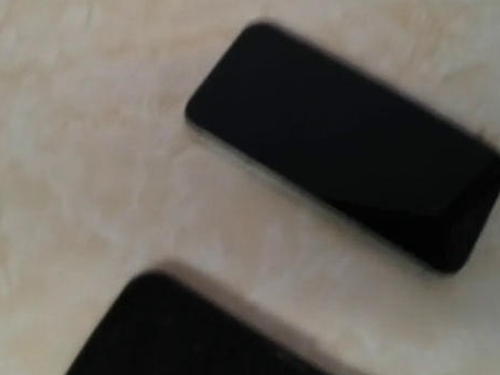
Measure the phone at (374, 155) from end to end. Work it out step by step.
Real span: about 14.4 cm
Opposite edges: (218, 63), (485, 220)
Apparent span = sqrt((485 - 218)^2 + (220 - 63)^2) = 310 px
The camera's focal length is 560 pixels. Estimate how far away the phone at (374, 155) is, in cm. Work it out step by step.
Distance = focal length * real span / apparent span = 560 * 14.4 / 310 = 26.0 cm
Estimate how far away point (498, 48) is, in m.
0.271
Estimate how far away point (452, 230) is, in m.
0.233
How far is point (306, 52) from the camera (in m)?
0.266
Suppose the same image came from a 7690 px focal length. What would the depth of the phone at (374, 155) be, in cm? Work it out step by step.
Distance = focal length * real span / apparent span = 7690 * 14.4 / 310 = 357.2 cm
